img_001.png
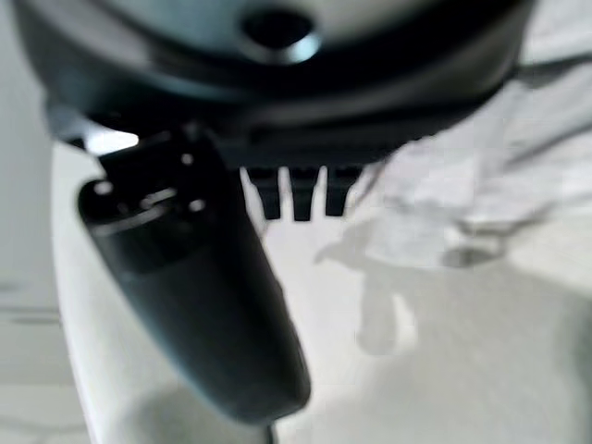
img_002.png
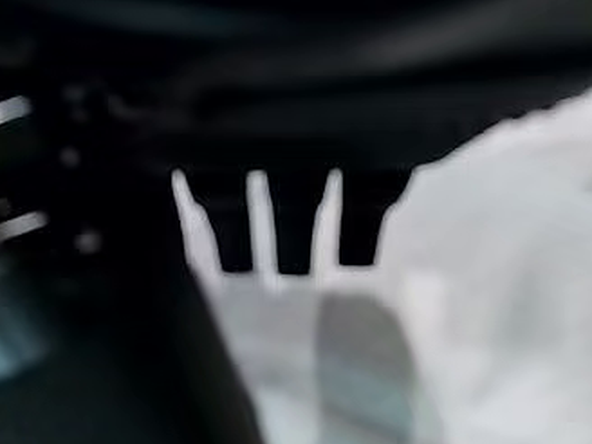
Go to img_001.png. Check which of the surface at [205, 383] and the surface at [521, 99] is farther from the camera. the surface at [521, 99]
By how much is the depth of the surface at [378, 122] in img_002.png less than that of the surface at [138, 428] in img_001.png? 0.228 meters
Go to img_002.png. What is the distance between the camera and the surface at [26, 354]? approximately 0.048 meters
